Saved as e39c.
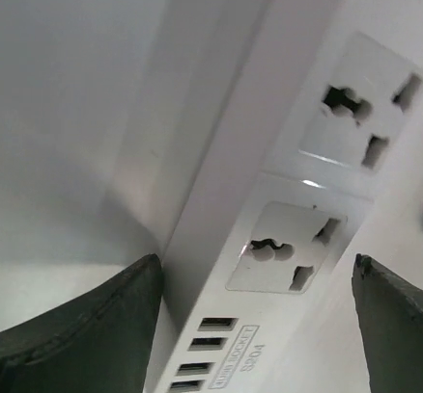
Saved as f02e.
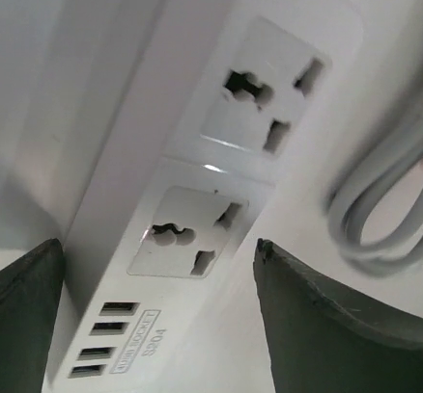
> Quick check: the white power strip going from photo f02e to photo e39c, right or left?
right
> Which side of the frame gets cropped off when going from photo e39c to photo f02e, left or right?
left
